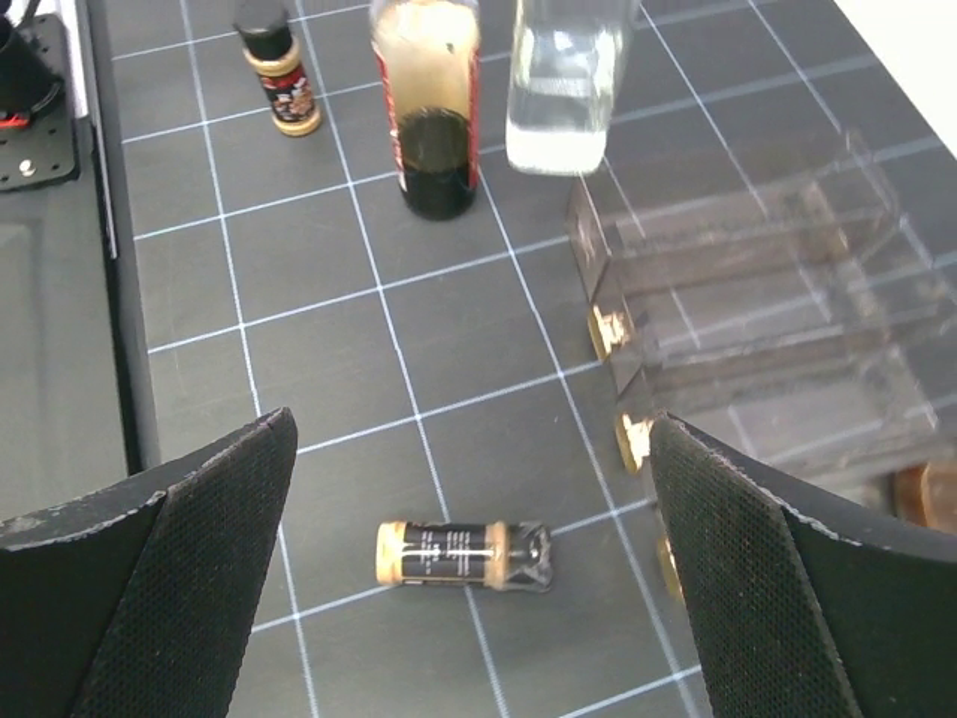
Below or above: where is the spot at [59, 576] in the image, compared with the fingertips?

below

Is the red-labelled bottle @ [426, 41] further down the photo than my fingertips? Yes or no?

no

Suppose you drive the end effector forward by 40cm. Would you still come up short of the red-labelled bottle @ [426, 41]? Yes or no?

no

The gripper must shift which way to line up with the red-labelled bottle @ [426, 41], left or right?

left

